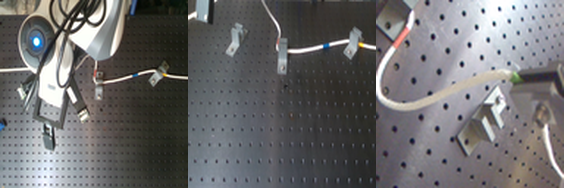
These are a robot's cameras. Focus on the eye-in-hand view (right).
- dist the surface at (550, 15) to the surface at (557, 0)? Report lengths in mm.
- 46 millimetres
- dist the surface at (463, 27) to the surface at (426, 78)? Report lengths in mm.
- 77 millimetres
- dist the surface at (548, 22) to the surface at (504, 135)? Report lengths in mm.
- 213 millimetres
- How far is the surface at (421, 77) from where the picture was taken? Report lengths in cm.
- The surface at (421, 77) sits about 22.2 centimetres away.
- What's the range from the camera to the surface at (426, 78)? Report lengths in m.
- 0.226 metres from the camera.
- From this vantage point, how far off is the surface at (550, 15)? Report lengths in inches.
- That's 14.7 inches.
